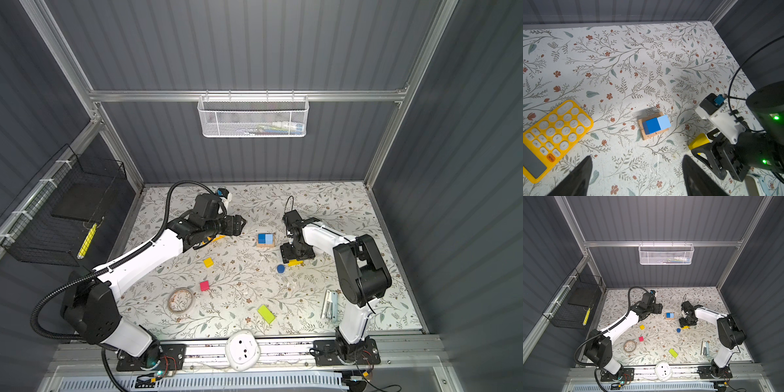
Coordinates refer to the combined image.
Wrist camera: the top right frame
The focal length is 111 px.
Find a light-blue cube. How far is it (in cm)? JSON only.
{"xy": [664, 121], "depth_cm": 27.1}
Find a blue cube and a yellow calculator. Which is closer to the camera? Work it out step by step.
Blue cube: pixel (652, 125), depth ≈ 26.1 cm
Yellow calculator: pixel (547, 139), depth ≈ 22.4 cm
Depths: 22.4 < 26.1
Closer: yellow calculator
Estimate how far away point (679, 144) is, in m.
0.31
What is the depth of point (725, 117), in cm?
22.7
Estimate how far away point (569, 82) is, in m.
0.29
